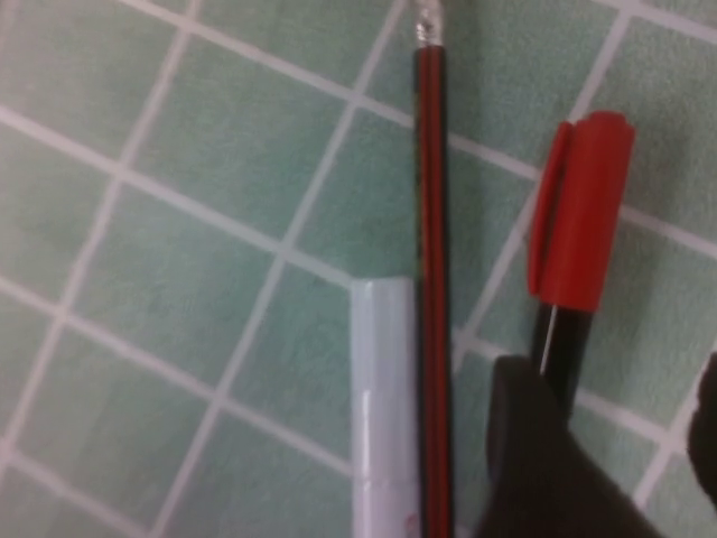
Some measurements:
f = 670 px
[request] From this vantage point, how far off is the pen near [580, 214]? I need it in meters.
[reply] 0.152
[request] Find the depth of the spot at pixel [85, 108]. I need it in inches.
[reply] 7.6
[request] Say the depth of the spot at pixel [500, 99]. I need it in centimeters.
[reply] 16.8
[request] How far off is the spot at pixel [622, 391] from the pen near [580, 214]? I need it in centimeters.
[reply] 4.4
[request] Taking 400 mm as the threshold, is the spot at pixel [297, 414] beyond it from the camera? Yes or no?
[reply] no
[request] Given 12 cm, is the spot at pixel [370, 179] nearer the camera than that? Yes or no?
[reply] no
